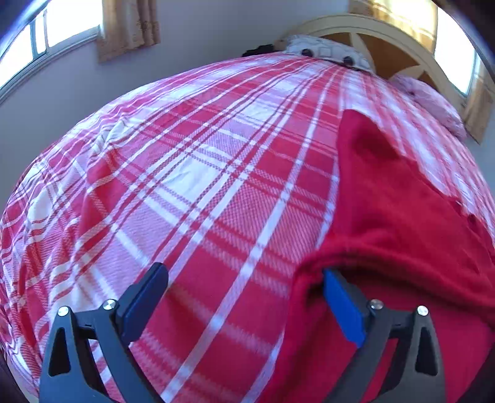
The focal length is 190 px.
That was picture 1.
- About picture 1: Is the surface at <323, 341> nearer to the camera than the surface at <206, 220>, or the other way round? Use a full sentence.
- Of the surface at <206, 220> and the surface at <323, 341>, the camera is closer to the surface at <323, 341>.
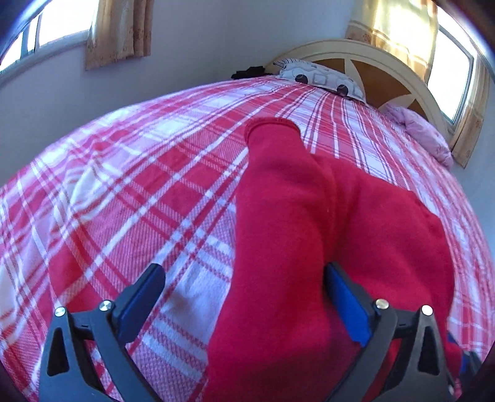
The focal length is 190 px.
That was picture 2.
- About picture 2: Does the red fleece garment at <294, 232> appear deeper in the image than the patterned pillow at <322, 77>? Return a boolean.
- False
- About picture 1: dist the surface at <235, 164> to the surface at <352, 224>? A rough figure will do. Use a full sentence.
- The segment joining the surface at <235, 164> and the surface at <352, 224> has a length of 98mm.
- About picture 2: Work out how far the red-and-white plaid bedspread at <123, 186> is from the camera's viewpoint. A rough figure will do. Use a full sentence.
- The photo places the red-and-white plaid bedspread at <123, 186> at a depth of 125mm.
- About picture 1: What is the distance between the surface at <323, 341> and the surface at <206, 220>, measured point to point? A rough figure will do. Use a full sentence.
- The surface at <206, 220> lies at a distance from the surface at <323, 341> of about 101mm.
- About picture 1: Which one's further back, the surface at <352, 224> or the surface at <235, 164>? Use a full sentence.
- Of the surface at <352, 224> and the surface at <235, 164>, the one farther from the camera is the surface at <235, 164>.
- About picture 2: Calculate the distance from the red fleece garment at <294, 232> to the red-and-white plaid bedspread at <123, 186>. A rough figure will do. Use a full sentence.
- The direct distance between the red fleece garment at <294, 232> and the red-and-white plaid bedspread at <123, 186> works out to 126mm.
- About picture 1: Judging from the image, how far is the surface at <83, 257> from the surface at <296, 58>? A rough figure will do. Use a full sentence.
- The vector from the surface at <83, 257> to the surface at <296, 58> has a length of 964mm.
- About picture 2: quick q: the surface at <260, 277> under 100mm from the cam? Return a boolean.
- True
